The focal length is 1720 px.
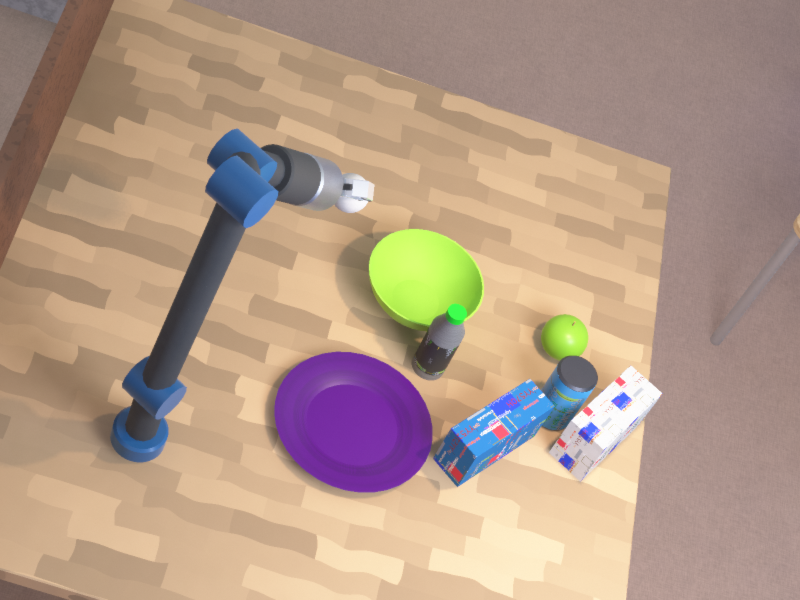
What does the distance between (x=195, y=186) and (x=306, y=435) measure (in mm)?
481

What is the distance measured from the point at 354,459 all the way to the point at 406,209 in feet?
1.66

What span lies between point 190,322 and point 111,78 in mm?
764

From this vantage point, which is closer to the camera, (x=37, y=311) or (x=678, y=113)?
(x=37, y=311)

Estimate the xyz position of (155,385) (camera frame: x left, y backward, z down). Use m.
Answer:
(0.329, -2.320, 0.115)

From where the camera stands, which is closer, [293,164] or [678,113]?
[293,164]

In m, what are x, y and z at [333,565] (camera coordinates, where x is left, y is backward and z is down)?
(0.094, -2.441, 0.376)

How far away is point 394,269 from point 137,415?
1.852 ft

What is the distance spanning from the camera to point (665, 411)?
388.6 centimetres

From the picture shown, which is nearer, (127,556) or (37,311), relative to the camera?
(127,556)

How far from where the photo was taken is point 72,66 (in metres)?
2.64

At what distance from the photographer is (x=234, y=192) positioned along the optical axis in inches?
81.07

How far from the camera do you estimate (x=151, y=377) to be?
2314 millimetres

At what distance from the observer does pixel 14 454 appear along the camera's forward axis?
2398mm

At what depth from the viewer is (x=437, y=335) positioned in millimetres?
2595

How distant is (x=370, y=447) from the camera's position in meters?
2.57

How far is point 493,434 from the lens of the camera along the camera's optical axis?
99.93 inches
